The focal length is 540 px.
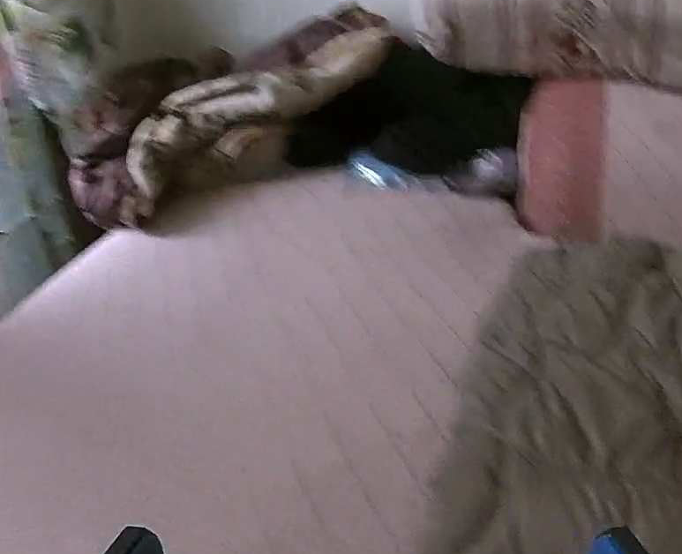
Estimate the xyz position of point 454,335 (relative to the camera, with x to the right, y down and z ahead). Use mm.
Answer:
(94, 48, 444)

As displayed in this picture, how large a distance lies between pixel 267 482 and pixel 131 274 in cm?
37.7

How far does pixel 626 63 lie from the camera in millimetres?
613

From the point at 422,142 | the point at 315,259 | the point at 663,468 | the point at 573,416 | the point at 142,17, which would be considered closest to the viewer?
the point at 663,468

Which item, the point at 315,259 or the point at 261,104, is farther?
the point at 261,104

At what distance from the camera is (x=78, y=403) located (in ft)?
1.320

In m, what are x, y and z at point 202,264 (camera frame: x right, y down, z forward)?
(-0.155, -0.018, 0.601)

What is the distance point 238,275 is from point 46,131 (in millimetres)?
647

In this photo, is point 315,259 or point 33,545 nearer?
point 33,545

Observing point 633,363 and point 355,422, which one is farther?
point 355,422

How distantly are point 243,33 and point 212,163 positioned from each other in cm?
41.2

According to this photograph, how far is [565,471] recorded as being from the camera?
22.2cm

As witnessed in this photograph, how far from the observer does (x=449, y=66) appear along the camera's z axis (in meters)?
0.772

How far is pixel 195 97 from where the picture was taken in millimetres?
775

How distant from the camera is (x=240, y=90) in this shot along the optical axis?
0.750 metres

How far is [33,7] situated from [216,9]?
37.2 centimetres

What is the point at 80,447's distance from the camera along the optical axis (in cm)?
35.5

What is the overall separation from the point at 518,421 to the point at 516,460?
24 millimetres

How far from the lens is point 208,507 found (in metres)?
0.298

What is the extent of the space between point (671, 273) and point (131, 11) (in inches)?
45.82

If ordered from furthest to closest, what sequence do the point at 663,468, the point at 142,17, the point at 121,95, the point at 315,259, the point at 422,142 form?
the point at 142,17, the point at 121,95, the point at 422,142, the point at 315,259, the point at 663,468

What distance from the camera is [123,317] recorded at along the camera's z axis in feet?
1.705

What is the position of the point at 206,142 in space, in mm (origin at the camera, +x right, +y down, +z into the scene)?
(-194, -200, 761)
